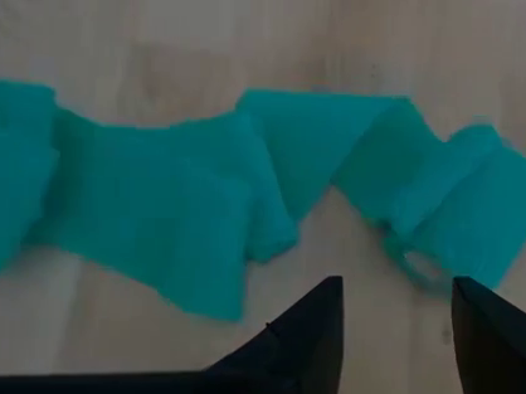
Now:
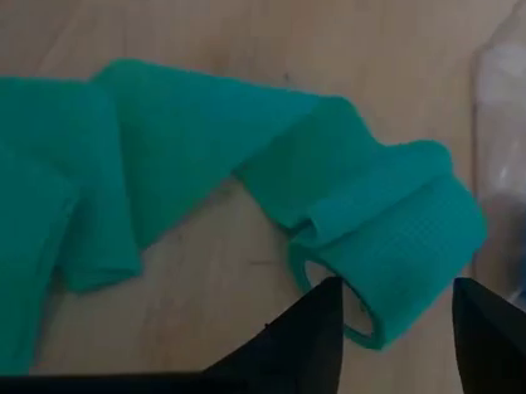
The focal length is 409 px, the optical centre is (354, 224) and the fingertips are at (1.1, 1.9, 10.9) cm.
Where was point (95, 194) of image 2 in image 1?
[260, 193]
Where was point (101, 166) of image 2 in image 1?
[260, 171]
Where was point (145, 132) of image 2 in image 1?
[280, 140]
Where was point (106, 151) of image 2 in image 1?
[260, 159]
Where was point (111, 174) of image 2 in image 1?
[267, 175]
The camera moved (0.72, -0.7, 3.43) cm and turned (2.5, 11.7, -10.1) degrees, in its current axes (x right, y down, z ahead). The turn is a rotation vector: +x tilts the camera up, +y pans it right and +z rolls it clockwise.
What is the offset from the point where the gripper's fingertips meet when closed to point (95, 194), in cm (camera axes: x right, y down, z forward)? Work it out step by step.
Match in image 1: (260, 193)
Lens distortion: small
Corrected for the turn = (260, 193) rotated by (-2.5, -11.7, 10.1) degrees = (173, 185)
Shift in x = 173 - 95 = 78 px
Pixels from centre = 173 - 354 = -181 px
Depth = (focal length * move right - pixels from centre * move ahead) / shift = (409 * 0.72 - (-181) * 3.43) / 78 = (294.48 - (-620.83)) / 78 = 915.31 / 78 = 11.7 cm
Right of the camera = (x - centre x) * depth / focal length = (95 - 354) * 11.7 / 409 = -7.4 cm
Down from the camera = (y - centre y) * depth / focal length = (194 - 224) * 11.7 / 409 = -0.9 cm
From the fingertips = (right, down, depth) - fingertips = (-7.4, -0.9, 11.7) - (1.1, 1.9, 10.9) = (-8.5, -2.8, 0.8) cm
Would closing now pinch that exact spot? no
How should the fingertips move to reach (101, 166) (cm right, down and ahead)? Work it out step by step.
Match in image 1: (260, 171)
Lens distortion: small
Corrected for the turn = (260, 171) rotated by (-2.5, -11.7, 10.1) degrees = (178, 162)
Shift in x = 178 - 101 = 77 px
Pixels from centre = 178 - 354 = -176 px
Depth = (focal length * move right - pixels from centre * move ahead) / shift = (409 * 0.72 - (-176) * 3.43) / 77 = (294.48 - (-603.68)) / 77 = 898.16 / 77 = 11.7 cm
Right of the camera = (x - centre x) * depth / focal length = (101 - 354) * 11.7 / 409 = -7.2 cm
Down from the camera = (y - centre y) * depth / focal length = (166 - 224) * 11.7 / 409 = -1.7 cm
From the fingertips = (right, down, depth) - fingertips = (-7.2, -1.7, 11.7) - (1.1, 1.9, 10.9) = (-8.3, -3.6, 0.8) cm
Would closing now pinch that exact spot? no
